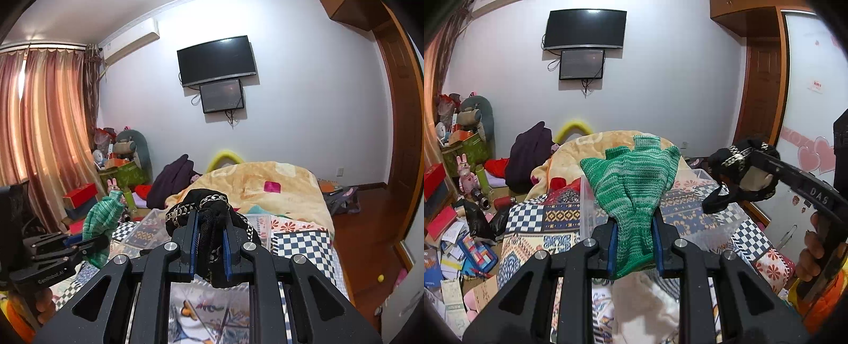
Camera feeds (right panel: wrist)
Operator: Based on this photo, what's the distance between the wooden door at column 760, row 92 and the green knitted glove at column 633, row 185?
Robot: Approx. 233.8 cm.
Operator: Based on this photo, what's the distance between the patterned quilt at column 543, row 214 and the point at column 752, row 86?
Robot: Approx. 250.4 cm.
Operator: Based on this photo, what's the distance between the point at column 631, row 63 and the point at column 767, row 109?
Robot: Approx. 170.2 cm.
Operator: Based on this photo, what's the distance between the point at column 751, row 82 and the point at column 616, row 237?
Robot: Approx. 249.0 cm.
Operator: Based on this photo, what's the distance between the point at column 515, row 158 and the point at column 593, row 302?
Robot: Approx. 81.5 cm.
Operator: depth of the patterned quilt at column 543, row 214
Robot: Approx. 28.2 cm.
Operator: Need to know if the point at column 515, row 158 is further from the camera than the green knitted glove at column 633, row 185. Answer yes or no.
Robot: Yes.
Operator: What depth would a depth sensor at the camera report for the wooden door at column 760, row 92?
Robot: Approx. 146.4 cm.
